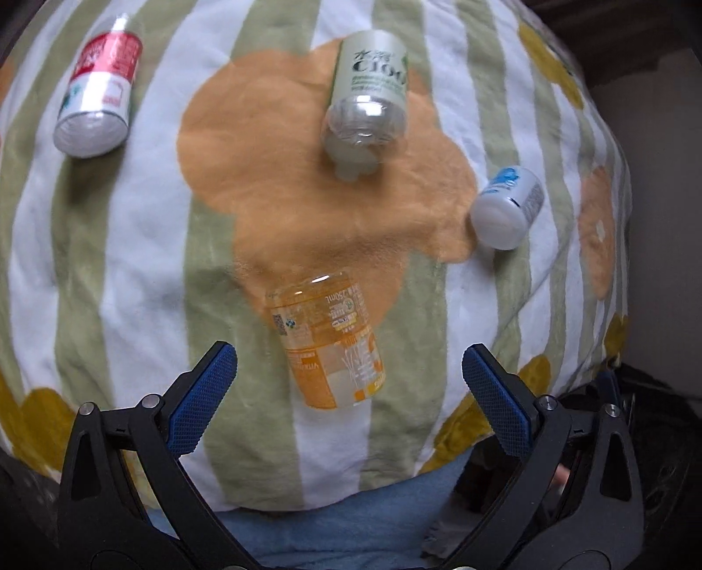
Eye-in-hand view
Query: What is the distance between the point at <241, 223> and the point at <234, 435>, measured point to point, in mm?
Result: Roughly 157 millimetres.
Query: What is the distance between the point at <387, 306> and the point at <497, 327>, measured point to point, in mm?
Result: Roughly 133 millimetres.
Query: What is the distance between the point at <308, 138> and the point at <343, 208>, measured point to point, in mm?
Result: Roughly 64 millimetres.
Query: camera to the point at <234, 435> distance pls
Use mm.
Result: Around 162 millimetres.
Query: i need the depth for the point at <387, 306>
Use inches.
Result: The depth is 8.4 inches.
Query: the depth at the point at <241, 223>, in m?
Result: The camera is 0.172 metres from the point at <241, 223>.
